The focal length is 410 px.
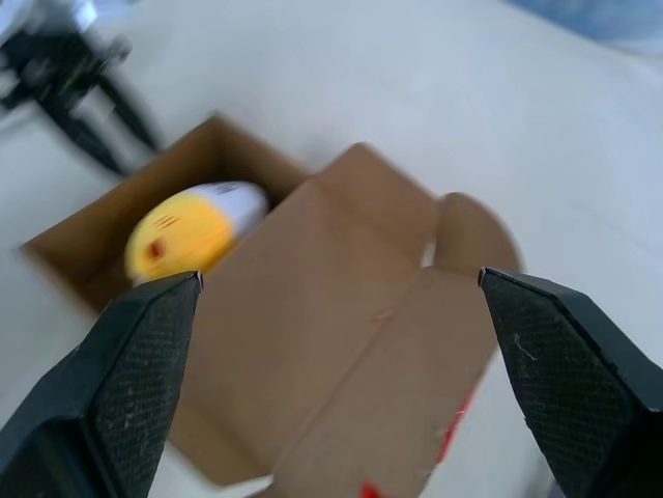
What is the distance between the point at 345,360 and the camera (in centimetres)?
20.2

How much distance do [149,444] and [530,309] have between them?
75 mm

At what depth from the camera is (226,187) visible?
0.25 meters

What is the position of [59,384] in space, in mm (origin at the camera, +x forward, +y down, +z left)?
(58, 20, 38)

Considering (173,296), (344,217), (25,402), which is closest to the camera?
(25,402)

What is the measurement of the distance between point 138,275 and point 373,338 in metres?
0.13

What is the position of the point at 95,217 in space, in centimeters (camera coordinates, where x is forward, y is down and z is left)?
(23.5, -1.7, 13.3)

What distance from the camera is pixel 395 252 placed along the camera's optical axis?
245mm

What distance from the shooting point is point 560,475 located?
0.07m

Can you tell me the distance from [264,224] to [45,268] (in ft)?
0.40

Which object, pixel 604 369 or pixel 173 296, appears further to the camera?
pixel 173 296

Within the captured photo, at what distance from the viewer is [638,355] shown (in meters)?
0.06

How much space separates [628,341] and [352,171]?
7.52 inches

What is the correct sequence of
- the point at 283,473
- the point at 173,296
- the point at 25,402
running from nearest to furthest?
the point at 25,402 < the point at 173,296 < the point at 283,473

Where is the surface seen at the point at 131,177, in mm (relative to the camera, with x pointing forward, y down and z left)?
(240, -41, 115)

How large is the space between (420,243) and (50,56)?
252mm

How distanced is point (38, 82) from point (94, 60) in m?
0.04

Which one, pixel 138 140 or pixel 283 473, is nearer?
pixel 283 473

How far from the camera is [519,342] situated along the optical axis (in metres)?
0.08

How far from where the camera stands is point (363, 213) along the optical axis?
0.25 meters

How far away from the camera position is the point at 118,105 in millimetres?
286

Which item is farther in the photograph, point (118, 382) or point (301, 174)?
point (301, 174)

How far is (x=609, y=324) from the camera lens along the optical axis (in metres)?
0.07
